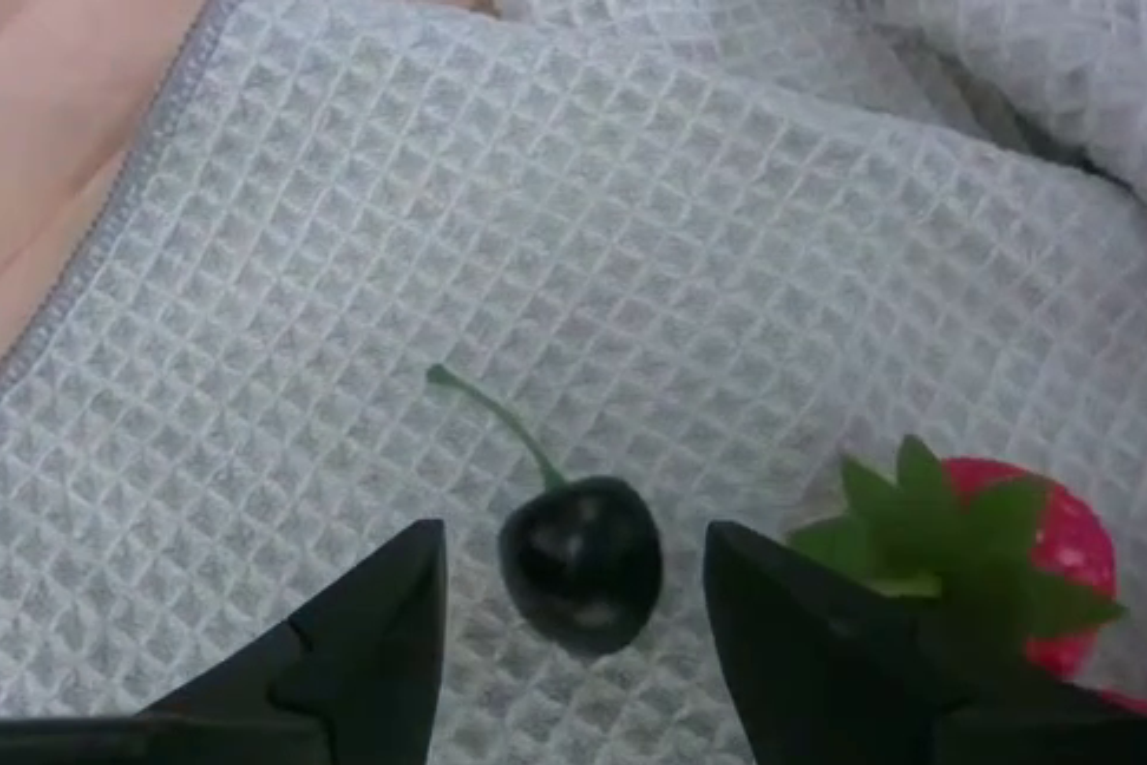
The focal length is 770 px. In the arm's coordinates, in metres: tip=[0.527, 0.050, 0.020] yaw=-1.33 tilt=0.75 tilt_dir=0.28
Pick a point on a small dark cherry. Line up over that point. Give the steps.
Small dark cherry: pixel (579, 563)
Where the gripper would land: (594, 554)
Error right in the picture ≈ -0.002 m
Error up in the picture ≈ 0.000 m
Picture right, in the arm's axes = (cos(yaw), sin(yaw)) = (cos(-1.33), sin(-1.33)) = (0.238, -0.971)
Picture up, in the arm's axes = (-sin(yaw), cos(yaw)) = (0.971, 0.238)
Move = error right × picture right + error up × picture up = -0.002 × (0.238, -0.971) + 0.000 × (0.971, 0.238) = (0.000, 0.002) m
Target = tip + move = (0.527, 0.050) + (0.000, 0.002) = (0.527, 0.052) m
Length of the move = √(0.000² + 0.002²) = 0.002 m
Lined up to begin with (within 0.02 m)? 0.002 < 0.02, so yes
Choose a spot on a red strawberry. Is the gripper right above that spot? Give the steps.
Red strawberry: pixel (1013, 556)
Where the gripper would land: (594, 554)
Error right in the picture ≈ 0.054 m
Error up in the picture ≈ -0.003 m
Picture right, in the arm's axes = (cos(yaw), sin(yaw)) = (cos(-1.33), sin(-1.33)) = (0.238, -0.971)
Picture up, in the arm's axes = (-sin(yaw), cos(yaw)) = (0.971, 0.238)
Move = error right × picture right + error up × picture up = 0.054 × (0.238, -0.971) + (-0.003) × (0.971, 0.238) = (0.010, -0.053) m
Target = tip + move = (0.527, 0.050) + (0.010, -0.053) = (0.537, -0.003) m
Length of the move = √(0.010² + (-0.053)²) = 0.054 m
Lined up (within 0.02 m)? 0.054 ≥ 0.02, so no
